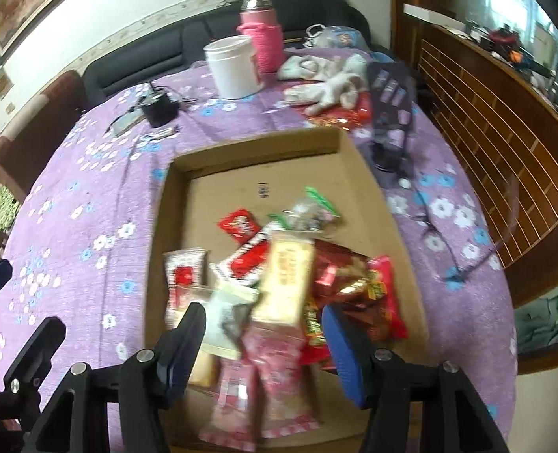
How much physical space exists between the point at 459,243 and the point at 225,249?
235mm

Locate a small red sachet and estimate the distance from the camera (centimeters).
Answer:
[238, 224], 22.4 centimeters

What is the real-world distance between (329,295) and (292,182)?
0.135 m

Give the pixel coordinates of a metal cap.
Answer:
[256, 2]

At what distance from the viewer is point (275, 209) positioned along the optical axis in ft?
0.800

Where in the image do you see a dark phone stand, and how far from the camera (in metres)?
(390, 116), 0.209 metres

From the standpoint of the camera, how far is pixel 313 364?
162 millimetres

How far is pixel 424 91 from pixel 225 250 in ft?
3.729

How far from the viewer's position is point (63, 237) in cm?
27.7

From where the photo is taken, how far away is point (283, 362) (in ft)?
0.500

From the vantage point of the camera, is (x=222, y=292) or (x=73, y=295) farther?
(x=73, y=295)

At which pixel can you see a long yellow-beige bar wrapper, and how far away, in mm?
(289, 277), 178 mm

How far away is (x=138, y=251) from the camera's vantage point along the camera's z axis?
0.241 metres

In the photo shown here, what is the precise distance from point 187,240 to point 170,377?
0.191m

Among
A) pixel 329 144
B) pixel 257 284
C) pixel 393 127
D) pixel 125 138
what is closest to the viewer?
pixel 257 284

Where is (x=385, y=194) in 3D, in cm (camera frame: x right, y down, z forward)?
(11.6, -3.5, 24.4)

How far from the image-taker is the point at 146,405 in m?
0.045

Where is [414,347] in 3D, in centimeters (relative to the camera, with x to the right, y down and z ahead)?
(10.4, 8.8, 14.5)

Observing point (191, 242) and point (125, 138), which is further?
point (125, 138)

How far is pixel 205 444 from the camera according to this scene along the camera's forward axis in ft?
0.429

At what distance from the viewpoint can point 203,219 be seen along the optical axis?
0.250 metres
